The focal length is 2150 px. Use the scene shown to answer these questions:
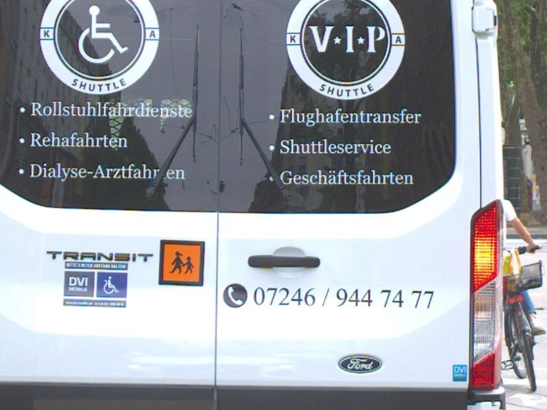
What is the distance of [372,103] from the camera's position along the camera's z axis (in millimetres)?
7153

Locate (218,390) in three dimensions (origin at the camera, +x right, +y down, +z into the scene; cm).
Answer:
(-18, 60, 705)

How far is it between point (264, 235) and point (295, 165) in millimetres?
259

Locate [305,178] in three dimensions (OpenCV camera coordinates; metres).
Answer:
(0.11, -0.09, 7.16)

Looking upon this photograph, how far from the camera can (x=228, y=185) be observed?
712 cm

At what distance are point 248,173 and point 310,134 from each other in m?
0.24

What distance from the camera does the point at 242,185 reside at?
23.2 feet

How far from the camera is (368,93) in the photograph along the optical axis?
7100 millimetres

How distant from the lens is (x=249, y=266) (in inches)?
280

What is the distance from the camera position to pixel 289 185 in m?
7.08

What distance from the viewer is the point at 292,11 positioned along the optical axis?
727 centimetres

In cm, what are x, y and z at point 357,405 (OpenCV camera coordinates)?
(28, 65, 707)

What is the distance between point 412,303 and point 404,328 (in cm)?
8

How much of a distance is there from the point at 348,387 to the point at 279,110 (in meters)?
0.93

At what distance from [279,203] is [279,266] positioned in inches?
8.2

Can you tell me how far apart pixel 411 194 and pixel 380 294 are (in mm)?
345

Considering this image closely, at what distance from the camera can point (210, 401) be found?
7048mm

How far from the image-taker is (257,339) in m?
7.05
